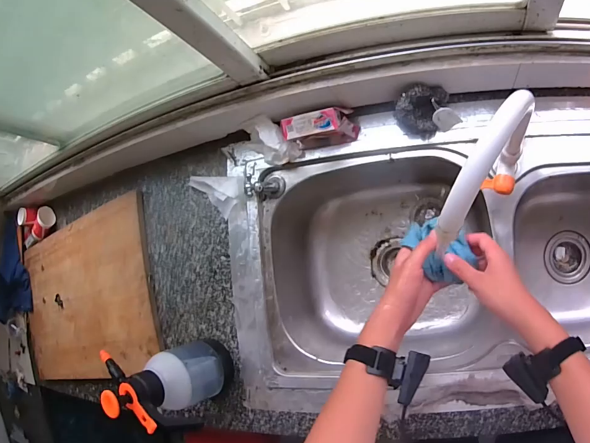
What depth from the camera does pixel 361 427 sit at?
0.371 meters

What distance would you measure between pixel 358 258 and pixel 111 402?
566 millimetres

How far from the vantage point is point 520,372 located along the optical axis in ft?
1.227

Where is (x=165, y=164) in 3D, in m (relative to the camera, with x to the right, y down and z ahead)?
(-0.292, -0.130, 0.815)

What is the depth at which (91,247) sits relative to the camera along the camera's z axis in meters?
0.856

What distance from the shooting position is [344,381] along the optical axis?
0.407 meters

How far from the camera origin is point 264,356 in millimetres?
677

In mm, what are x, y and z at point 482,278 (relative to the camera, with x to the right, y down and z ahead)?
(230, 69, 426)

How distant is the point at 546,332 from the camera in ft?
1.133

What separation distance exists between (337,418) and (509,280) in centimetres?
26.3

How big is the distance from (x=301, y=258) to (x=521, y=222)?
18.20 inches

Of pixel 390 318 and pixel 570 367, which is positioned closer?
pixel 570 367

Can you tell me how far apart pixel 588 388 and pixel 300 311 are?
563mm

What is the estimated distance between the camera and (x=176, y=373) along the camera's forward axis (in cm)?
58.7

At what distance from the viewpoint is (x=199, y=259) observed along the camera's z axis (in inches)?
29.57

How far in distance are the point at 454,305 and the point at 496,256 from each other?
323 millimetres

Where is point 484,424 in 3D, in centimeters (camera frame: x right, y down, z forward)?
(30.2, 33.7, 50.7)

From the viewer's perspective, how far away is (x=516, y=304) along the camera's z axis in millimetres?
386

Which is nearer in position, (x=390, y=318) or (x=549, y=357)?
(x=549, y=357)

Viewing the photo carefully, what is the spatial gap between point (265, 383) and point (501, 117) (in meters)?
0.594
